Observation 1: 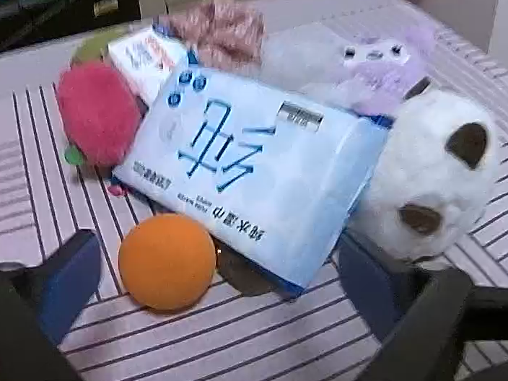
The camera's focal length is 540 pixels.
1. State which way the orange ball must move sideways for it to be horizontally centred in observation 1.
right
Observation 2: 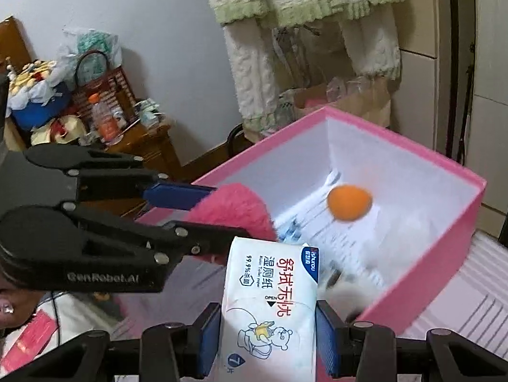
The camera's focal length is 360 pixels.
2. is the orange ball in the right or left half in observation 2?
right
